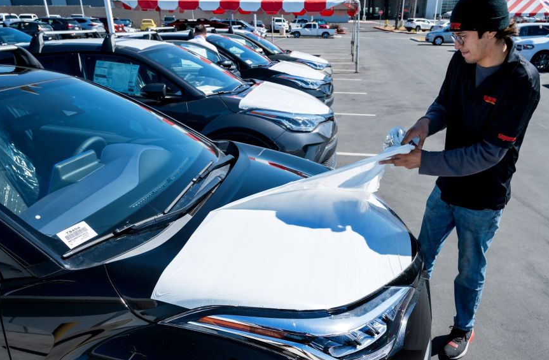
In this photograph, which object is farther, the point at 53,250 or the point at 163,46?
the point at 163,46

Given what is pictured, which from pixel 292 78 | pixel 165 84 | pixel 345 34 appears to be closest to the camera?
pixel 165 84

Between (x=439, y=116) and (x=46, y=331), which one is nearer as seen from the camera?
(x=46, y=331)

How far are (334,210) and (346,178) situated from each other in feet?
0.97

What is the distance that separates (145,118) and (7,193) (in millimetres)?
1060

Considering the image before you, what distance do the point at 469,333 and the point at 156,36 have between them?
19.5 ft

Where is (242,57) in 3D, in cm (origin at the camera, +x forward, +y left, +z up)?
(809, 66, 247)

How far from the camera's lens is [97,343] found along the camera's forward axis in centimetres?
133

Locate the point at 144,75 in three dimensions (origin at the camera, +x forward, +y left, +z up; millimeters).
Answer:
(4192, 1373, 1099)

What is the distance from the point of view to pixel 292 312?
1.38 metres

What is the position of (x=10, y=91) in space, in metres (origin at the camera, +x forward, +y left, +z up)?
(2.01, 1.34, 0.45)

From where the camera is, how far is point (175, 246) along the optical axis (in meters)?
1.57

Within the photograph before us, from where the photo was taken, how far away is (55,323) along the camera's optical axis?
1350 millimetres

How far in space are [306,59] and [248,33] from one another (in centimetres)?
213

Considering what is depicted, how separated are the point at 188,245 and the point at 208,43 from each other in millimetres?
6819

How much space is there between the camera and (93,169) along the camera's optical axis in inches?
80.3

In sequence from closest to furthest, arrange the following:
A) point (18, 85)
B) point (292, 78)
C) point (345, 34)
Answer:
point (18, 85), point (292, 78), point (345, 34)

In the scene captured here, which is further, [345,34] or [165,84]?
[345,34]

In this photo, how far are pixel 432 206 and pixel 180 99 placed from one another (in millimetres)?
2774

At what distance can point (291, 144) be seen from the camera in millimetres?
3991

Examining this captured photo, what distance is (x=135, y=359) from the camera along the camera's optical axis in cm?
129

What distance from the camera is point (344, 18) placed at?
194ft

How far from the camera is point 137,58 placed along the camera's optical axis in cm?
414
